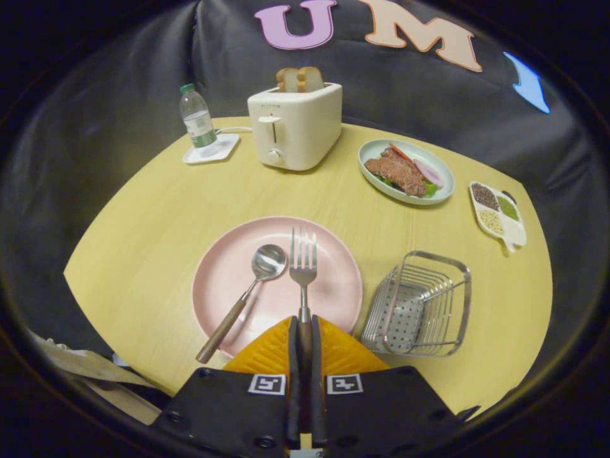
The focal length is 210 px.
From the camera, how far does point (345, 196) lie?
342 mm

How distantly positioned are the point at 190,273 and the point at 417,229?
0.357 m

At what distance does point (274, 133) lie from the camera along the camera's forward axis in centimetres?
31.3

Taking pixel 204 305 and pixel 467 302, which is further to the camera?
pixel 204 305

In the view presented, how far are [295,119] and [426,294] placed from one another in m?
0.340

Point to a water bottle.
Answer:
(197, 121)

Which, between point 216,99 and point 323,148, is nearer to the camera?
point 323,148

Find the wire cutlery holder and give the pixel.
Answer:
(421,305)

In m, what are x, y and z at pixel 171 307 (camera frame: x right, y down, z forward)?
(-0.196, 0.128, 0.238)

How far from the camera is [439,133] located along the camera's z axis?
0.481m

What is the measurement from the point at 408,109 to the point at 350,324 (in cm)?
64.9

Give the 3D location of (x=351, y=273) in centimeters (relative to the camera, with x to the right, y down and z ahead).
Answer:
(5.5, 6.0, 23.9)

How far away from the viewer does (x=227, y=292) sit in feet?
0.802

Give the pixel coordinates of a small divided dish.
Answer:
(497, 213)

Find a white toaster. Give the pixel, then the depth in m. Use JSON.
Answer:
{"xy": [295, 124], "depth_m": 0.286}

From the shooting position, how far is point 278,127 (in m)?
0.297

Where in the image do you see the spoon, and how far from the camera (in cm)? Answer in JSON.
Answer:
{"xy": [253, 286], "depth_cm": 24.3}

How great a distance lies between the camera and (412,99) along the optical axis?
429 mm

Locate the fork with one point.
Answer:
(303,264)

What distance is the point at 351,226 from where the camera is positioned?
30.6 centimetres

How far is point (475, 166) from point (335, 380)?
63.6cm

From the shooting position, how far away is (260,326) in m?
0.220
